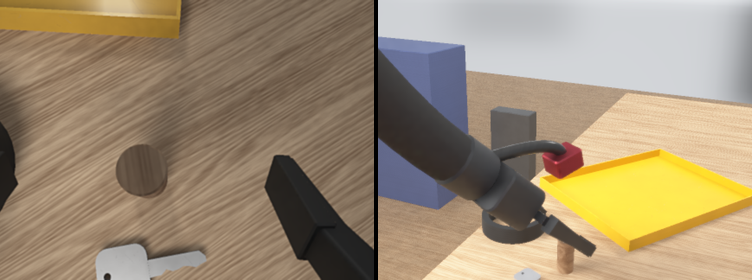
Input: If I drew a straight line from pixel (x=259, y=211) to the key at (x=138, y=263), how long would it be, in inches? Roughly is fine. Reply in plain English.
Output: The straight-line distance between pixel (x=259, y=211) and the key at (x=138, y=263) is 3 inches.
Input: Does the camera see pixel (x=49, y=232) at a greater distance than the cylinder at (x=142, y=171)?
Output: yes
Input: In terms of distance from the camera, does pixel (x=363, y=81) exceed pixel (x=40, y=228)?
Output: yes
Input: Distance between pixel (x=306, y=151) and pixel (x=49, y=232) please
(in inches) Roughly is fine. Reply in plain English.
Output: Measured point to point, pixel (x=306, y=151) and pixel (x=49, y=232) are 6 inches apart.
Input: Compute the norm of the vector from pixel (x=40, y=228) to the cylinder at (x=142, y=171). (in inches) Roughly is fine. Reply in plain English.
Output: The real-world distance between pixel (x=40, y=228) and the cylinder at (x=142, y=171) is approximately 3 inches.
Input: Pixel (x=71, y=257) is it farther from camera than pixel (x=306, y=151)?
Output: no
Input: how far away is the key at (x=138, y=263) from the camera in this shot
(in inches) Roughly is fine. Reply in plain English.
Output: The distance between the lens and the key at (x=138, y=263) is 5 inches.
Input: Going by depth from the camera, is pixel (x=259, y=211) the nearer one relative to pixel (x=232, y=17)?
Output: yes
